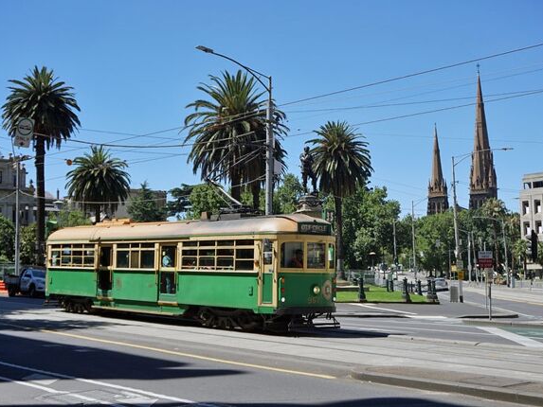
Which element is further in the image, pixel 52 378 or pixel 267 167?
pixel 267 167

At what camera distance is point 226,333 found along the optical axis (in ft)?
57.8

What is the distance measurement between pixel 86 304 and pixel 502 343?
14.7m

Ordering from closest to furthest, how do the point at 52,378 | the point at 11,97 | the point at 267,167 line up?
the point at 52,378
the point at 267,167
the point at 11,97

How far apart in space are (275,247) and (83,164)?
3555 centimetres

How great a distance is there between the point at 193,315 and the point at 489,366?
33.8ft

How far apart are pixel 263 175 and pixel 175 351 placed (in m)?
23.7

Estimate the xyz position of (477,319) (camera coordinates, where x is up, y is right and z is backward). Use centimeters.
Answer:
(-485, 859, -2734)

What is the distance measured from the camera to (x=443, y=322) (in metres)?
25.2

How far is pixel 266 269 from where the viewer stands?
17.3 metres

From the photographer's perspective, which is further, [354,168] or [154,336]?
[354,168]

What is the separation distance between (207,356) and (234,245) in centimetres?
572

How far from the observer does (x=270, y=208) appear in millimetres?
26594

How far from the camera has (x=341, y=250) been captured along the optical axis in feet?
168

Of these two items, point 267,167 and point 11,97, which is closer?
point 267,167

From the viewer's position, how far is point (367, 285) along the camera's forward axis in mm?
52785

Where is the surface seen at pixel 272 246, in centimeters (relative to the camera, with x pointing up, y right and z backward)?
(-114, 3, -1738)

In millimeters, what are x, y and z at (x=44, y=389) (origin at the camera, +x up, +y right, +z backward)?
(-2577, -3147, -9082)

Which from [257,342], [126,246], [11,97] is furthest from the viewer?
[11,97]

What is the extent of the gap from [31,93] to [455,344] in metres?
38.0

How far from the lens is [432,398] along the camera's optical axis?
340 inches

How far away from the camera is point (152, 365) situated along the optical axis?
1146 centimetres

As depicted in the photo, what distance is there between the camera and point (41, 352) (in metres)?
13.1
